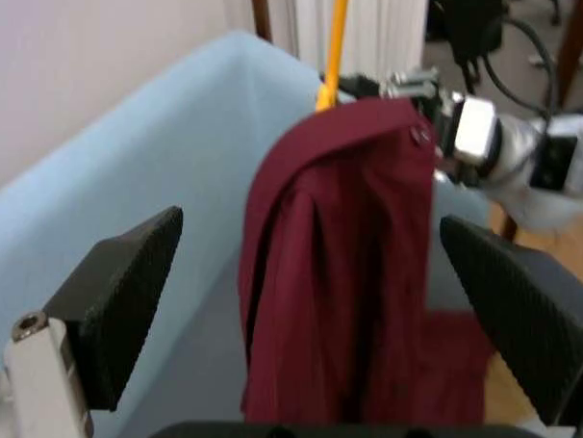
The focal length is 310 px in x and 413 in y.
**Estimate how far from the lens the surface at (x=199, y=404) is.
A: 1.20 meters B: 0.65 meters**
B

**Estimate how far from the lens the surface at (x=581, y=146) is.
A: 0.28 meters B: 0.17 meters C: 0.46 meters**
A

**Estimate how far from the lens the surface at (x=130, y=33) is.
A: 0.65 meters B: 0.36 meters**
A

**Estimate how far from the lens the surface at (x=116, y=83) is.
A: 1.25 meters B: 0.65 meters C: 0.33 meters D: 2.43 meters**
B

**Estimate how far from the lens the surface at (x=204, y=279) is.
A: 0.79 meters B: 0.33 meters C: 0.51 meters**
A

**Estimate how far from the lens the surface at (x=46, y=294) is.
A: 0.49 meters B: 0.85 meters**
A

